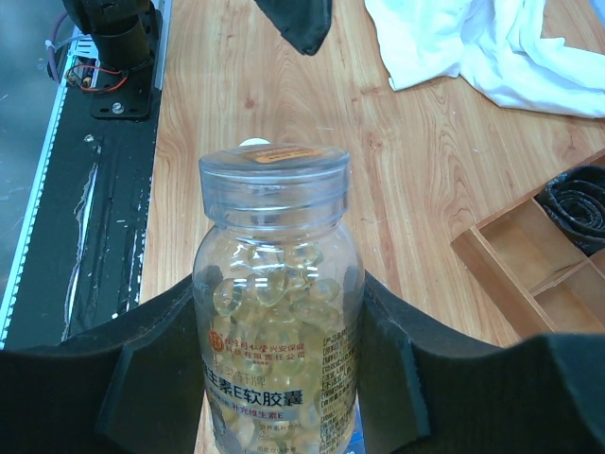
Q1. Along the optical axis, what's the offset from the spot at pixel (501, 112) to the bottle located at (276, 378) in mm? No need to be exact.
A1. -420

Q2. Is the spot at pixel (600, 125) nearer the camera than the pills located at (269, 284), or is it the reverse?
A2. pills located at (269, 284)

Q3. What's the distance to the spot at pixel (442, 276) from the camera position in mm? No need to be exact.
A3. 405

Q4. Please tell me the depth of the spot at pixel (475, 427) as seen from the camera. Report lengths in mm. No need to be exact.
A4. 49

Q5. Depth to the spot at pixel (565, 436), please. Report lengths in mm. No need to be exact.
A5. 33

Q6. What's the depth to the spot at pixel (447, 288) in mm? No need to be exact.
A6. 400

